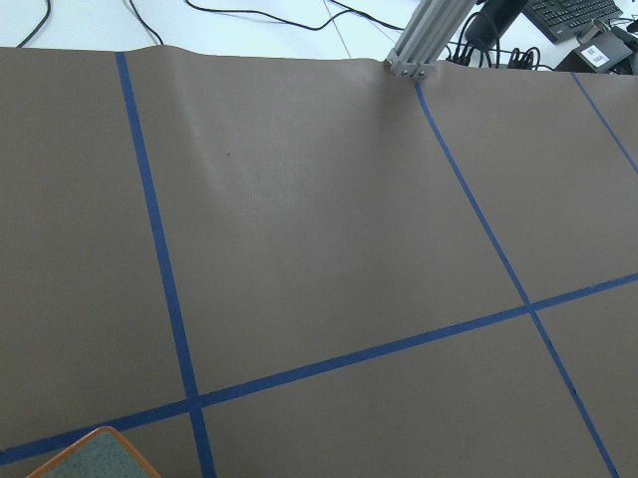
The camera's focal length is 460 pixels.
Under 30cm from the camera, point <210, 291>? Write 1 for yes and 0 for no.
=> 0
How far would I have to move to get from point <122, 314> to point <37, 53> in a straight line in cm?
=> About 30.4cm
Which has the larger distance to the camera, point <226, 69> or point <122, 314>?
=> Point <226, 69>
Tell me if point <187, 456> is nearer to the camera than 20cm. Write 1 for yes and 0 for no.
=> 0
